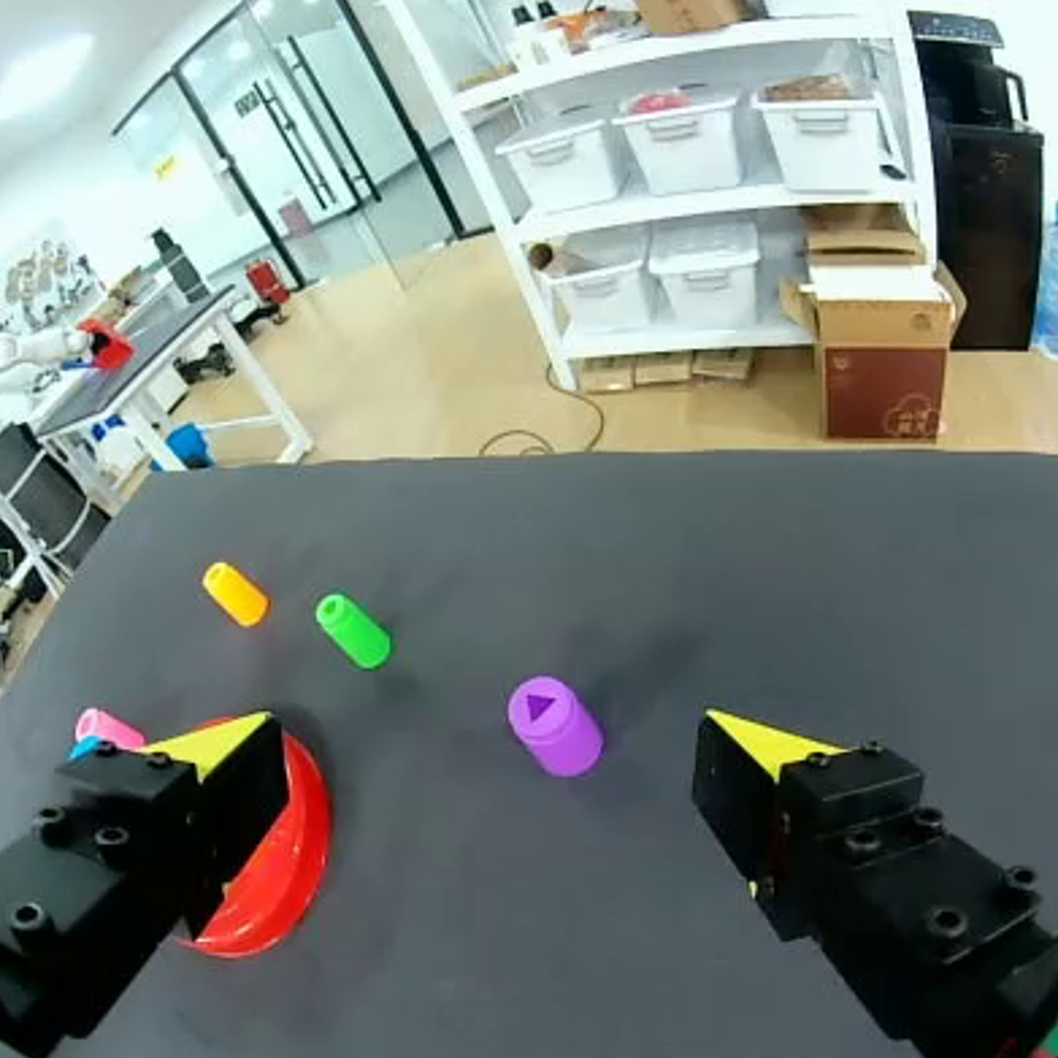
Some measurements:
To shift a zoomed-in viewing window from the green cylinder near column 339, row 615 over to the purple cylinder near column 550, row 718, would the window move left or right?
Options: left | right
Answer: right
Which of the two gets the smaller horizontal pixel coordinate, the purple cylinder near column 550, row 718 or the green cylinder near column 339, row 615?
Options: the green cylinder | the purple cylinder
Answer: the green cylinder
